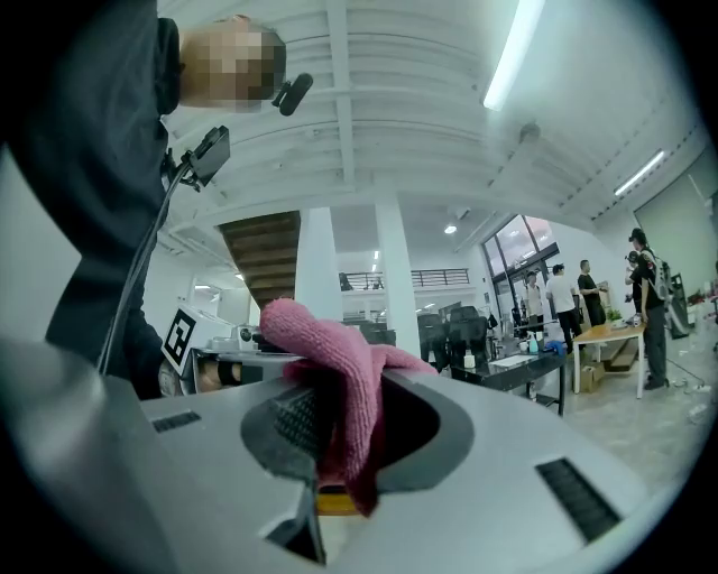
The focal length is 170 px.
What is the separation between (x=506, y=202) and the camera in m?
1.774

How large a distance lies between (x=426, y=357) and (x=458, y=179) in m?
2.430

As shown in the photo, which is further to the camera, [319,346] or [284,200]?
[284,200]

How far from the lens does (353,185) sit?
1723 mm

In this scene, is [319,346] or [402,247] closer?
[319,346]

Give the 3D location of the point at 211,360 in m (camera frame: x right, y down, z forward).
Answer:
(-0.167, 0.089, 0.150)

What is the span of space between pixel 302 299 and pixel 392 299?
888 millimetres

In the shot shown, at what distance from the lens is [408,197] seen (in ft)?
6.026

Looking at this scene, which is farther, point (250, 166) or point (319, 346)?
point (250, 166)

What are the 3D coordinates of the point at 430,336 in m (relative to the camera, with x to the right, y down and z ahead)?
(1.034, 0.750, 2.215)

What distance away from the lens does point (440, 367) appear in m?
2.089

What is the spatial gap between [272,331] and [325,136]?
75.68 inches

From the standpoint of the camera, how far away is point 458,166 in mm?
1618

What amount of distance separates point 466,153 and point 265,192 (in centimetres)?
237.7

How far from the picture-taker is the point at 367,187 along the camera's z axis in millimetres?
1782

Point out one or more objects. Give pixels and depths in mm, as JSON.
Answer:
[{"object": "cloth", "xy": [331, 359], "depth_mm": 77}]

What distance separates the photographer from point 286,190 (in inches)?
68.72

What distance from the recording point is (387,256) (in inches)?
58.25
